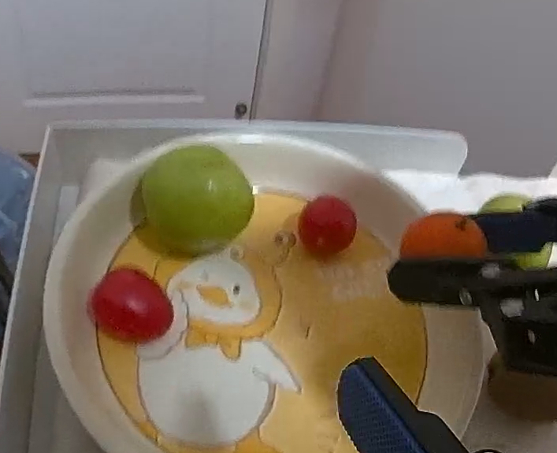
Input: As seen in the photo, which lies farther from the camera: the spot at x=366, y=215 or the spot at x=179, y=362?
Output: The spot at x=366, y=215.
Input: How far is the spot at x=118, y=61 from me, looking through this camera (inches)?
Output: Roughly 43.8 inches.
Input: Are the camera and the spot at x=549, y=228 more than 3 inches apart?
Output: Yes.
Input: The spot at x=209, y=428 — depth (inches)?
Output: Roughly 7.2 inches.
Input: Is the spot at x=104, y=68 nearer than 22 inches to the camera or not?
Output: No.
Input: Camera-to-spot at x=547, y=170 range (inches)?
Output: Roughly 22.2 inches.
